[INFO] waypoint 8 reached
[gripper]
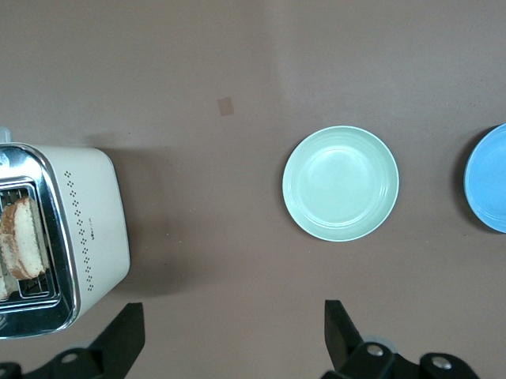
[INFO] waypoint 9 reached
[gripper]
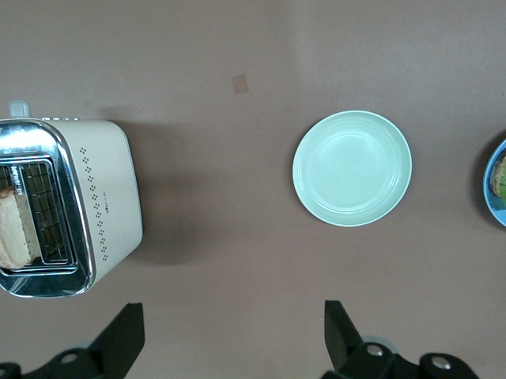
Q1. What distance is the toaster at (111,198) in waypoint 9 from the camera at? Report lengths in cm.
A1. about 46.8 cm

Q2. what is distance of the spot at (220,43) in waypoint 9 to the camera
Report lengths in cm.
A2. about 50.7 cm

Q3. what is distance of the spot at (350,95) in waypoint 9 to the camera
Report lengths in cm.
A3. about 51.1 cm

